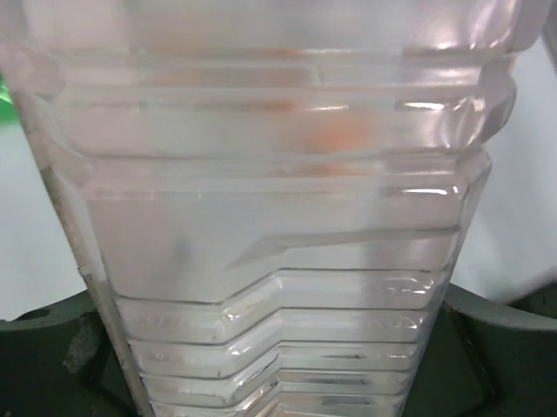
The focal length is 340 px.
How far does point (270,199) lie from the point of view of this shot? I'd estimate 7.0 cm.
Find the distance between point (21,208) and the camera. It's about 38.3 cm away.
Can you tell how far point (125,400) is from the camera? Looks like 6.9 cm.
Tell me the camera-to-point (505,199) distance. Depth: 47.8 cm.
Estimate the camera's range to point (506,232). Looks like 47.6 cm.
